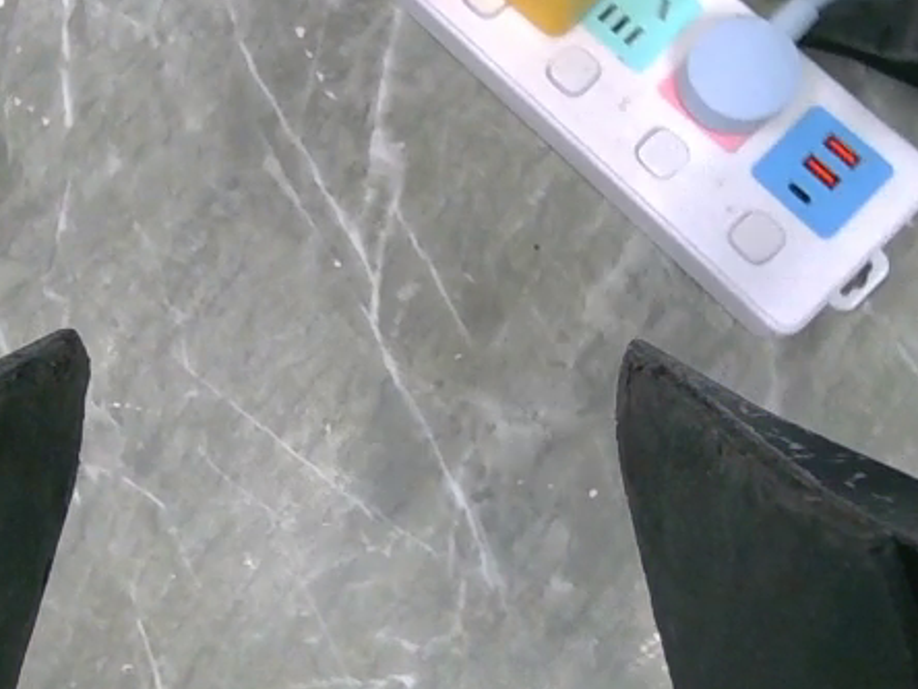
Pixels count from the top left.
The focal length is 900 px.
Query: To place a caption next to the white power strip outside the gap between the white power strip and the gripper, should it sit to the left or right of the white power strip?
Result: right
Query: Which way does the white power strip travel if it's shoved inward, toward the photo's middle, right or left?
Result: left
